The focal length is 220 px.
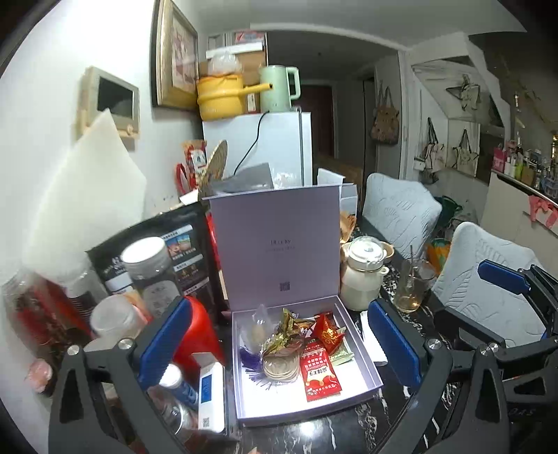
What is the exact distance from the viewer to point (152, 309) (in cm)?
22.0

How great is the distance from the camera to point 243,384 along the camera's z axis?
0.31 m

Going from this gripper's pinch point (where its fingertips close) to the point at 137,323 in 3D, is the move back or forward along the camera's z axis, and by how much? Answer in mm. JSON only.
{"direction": "forward", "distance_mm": 53}

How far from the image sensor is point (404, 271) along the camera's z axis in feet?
1.33

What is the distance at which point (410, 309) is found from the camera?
1.354ft

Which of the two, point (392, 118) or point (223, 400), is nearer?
point (223, 400)

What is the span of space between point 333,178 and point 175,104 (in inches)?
27.40

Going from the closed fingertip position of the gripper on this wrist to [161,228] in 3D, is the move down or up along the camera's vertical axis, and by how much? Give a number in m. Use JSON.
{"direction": "up", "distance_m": 0.048}

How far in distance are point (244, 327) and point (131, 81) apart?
70.6 cm

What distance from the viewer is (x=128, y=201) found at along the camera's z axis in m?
0.40

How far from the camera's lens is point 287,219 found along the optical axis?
0.36 m

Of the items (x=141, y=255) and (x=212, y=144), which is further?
(x=212, y=144)

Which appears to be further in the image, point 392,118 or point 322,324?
point 392,118

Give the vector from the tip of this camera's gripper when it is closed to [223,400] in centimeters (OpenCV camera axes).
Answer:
(-7.2, 18.5, 8.9)

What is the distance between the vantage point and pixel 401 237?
2.216 feet

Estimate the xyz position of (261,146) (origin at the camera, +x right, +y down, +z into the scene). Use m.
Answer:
(-0.074, -0.419, 0.933)

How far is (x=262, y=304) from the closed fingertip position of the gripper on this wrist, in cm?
29.1

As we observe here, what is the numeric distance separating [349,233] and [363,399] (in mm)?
303

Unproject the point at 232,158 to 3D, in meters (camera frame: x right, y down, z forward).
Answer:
(-0.212, -0.364, 0.945)

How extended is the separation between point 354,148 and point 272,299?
3.28 meters

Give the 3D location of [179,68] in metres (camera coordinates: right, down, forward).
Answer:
(-0.398, -0.680, 0.603)

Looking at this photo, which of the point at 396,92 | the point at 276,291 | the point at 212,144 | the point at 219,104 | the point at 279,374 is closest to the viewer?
the point at 279,374

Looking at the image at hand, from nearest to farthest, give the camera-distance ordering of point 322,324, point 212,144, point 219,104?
point 322,324
point 219,104
point 212,144

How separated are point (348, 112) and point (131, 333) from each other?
12.126ft

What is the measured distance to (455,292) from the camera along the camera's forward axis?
0.41m

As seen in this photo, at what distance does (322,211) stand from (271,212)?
0.09m

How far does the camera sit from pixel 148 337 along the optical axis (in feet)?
0.24
